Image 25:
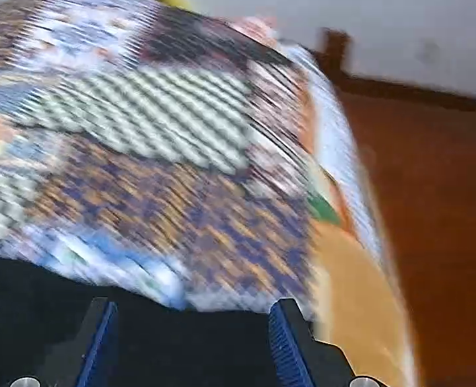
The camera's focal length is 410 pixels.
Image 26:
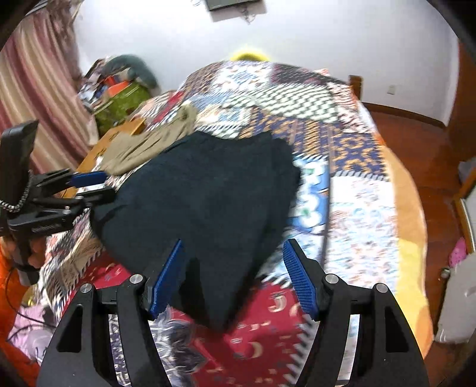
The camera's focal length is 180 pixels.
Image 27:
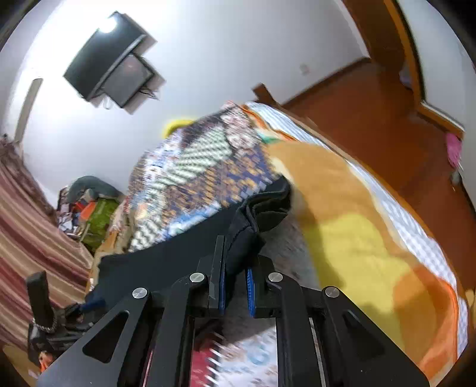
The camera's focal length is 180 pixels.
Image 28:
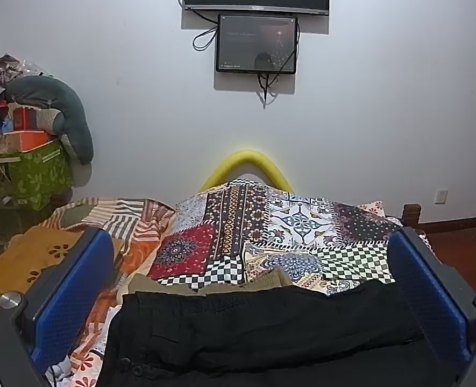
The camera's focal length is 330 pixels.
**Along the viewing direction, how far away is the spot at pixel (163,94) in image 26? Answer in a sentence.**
The camera is 969 mm from the spot at pixel (163,94) in image 26.

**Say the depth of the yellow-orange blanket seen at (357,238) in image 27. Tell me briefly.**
Looks like 169 mm.

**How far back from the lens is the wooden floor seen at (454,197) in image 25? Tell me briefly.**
About 1310 mm.

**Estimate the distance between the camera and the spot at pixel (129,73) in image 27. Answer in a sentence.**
The spot at pixel (129,73) in image 27 sits about 1019 mm away.

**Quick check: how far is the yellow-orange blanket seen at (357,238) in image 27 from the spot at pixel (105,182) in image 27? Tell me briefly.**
They're about 2089 mm apart.

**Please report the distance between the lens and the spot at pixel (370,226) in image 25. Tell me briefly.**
That's 518 mm.

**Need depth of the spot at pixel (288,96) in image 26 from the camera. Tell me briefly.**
Approximately 419 mm.

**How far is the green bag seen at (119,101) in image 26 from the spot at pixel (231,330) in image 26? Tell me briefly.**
About 1722 mm.

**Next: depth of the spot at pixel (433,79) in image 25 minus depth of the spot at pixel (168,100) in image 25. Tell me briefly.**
Roughly 1181 mm.

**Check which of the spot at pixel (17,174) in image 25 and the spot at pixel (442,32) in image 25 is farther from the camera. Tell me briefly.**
I'd go with the spot at pixel (442,32) in image 25.

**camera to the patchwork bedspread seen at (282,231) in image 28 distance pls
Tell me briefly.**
891 mm or so.

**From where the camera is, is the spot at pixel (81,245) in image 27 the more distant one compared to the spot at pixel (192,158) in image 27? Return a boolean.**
True

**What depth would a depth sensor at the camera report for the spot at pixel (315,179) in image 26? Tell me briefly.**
It's about 250 mm away.

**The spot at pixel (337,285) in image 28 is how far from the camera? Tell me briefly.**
The depth is 649 mm.

